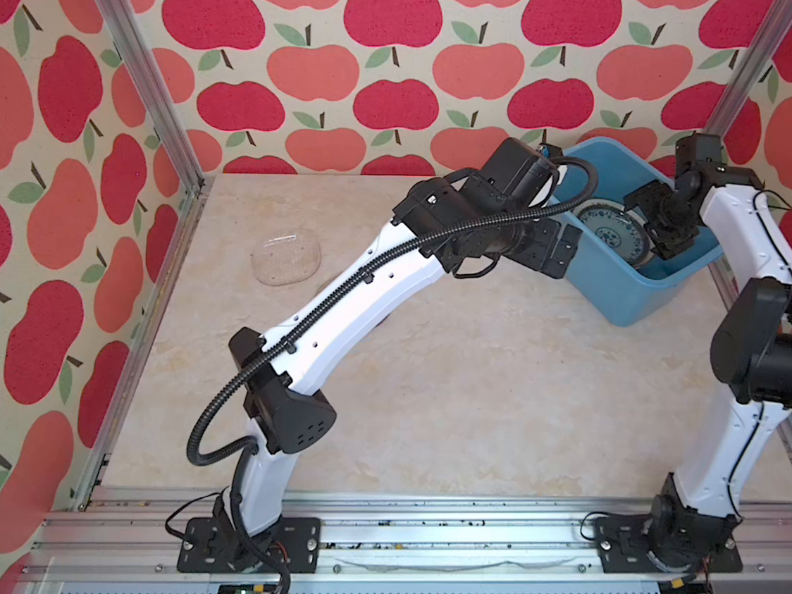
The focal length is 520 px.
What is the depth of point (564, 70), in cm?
106.3
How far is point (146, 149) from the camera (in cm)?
107.8
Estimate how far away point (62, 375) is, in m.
0.81
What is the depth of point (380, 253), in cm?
47.3
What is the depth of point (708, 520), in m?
0.65
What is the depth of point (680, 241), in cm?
85.3
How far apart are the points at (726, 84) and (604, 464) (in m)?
0.79
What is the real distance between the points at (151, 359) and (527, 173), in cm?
78.7
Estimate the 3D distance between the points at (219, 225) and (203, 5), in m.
0.46
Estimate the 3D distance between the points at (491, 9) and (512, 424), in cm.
75.1
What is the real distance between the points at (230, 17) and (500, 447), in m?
0.90
